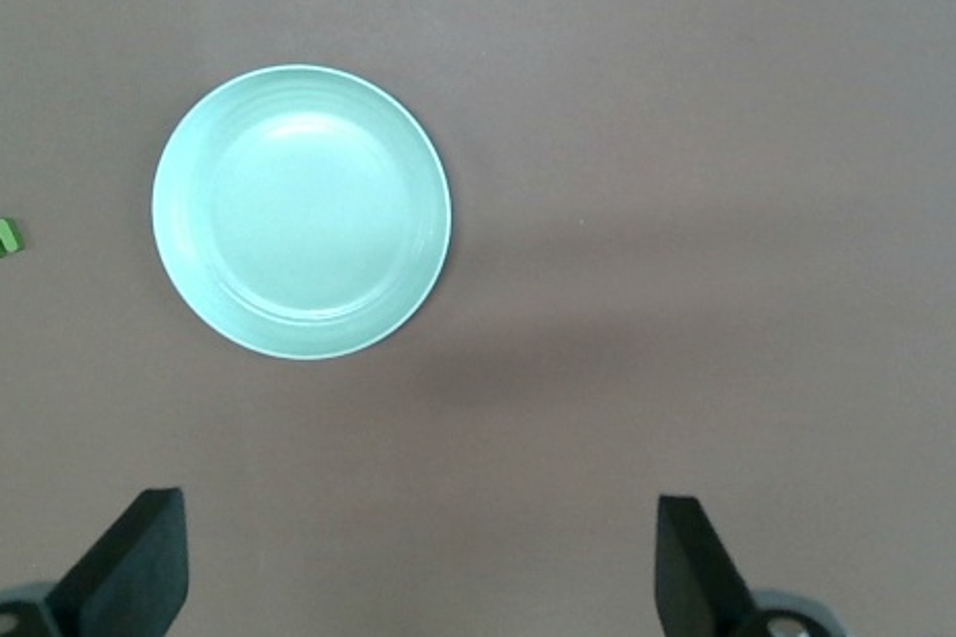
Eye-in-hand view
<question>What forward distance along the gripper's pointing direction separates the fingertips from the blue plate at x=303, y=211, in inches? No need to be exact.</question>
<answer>16 in.</answer>
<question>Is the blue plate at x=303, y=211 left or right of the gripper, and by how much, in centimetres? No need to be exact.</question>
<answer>Left: 11 cm.</answer>
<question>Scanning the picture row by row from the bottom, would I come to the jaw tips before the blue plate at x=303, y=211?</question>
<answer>Yes.</answer>
